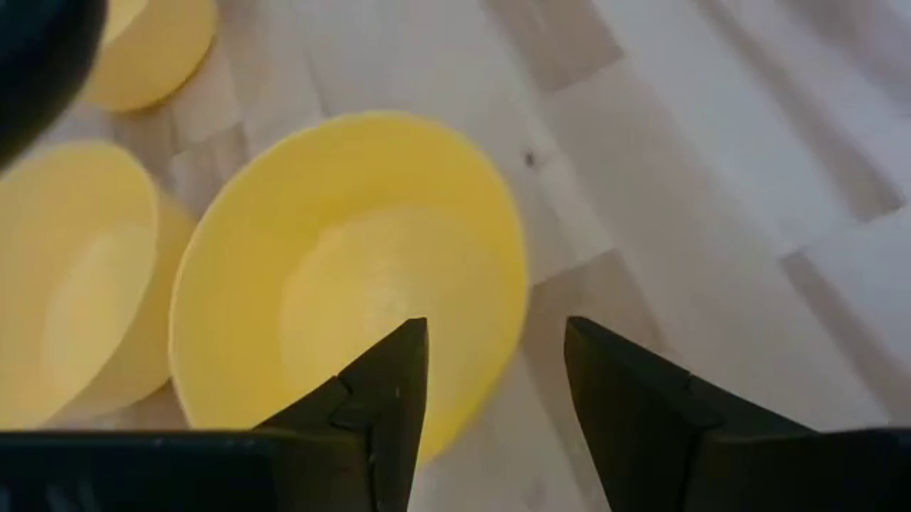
The straight-line distance between the gripper tips and the yellow mini bowl at pixel [359, 235] is 10 centimetres.
